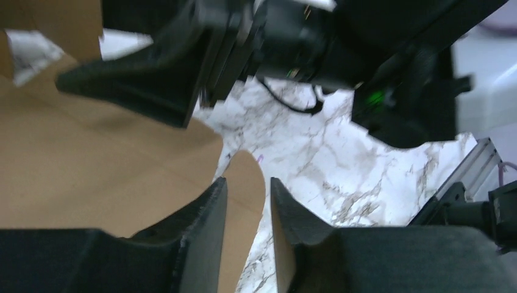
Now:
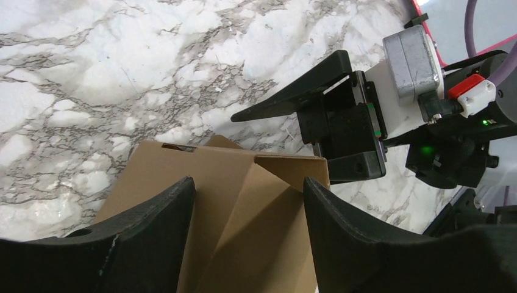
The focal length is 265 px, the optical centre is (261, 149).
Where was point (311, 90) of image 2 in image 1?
out of view
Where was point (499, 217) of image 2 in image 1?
[495, 202]
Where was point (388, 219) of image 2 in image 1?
[353, 205]
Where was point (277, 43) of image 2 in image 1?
out of view
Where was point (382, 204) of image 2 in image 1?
[344, 184]
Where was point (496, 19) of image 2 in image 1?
out of view
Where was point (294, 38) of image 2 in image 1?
out of view
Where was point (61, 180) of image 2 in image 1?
out of view
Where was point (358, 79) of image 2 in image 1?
moved
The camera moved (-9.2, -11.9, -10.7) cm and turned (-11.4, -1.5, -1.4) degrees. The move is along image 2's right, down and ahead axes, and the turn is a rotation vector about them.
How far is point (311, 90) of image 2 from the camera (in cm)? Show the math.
Same point in image 1: out of view, so can't triangulate
Estimated depth ~ 23.4 cm
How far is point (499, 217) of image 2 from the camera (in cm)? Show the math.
Same point in image 1: (495, 202)
Lens distortion: small
Corrected for the turn = (495, 202) rotated by (11.4, 1.5, 1.4) degrees = (502, 155)
Disparity in y = 155 - 217 = -62 px
Pixels from centre = 155 - 149 = 6 px
Depth = (focal length * move down - pixels from centre * move ahead) / disparity = (265 * (-11.9) - 6 * (-10.7)) / (-62) = (-3153.5 - (-64.2)) / (-62) = -3089.3 / (-62) = 49.8 cm
